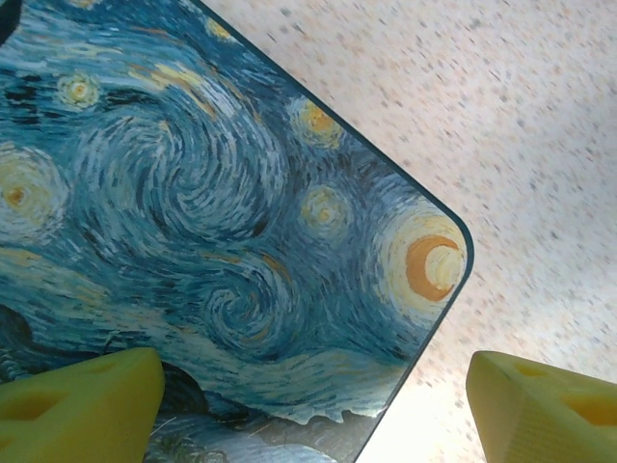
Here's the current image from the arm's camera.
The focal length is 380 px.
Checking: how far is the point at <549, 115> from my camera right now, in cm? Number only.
21.9
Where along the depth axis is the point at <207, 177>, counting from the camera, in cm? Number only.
9.8
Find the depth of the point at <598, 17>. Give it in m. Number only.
0.231
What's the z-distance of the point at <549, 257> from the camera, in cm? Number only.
21.5
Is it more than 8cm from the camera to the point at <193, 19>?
yes
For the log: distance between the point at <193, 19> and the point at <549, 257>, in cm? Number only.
21.8
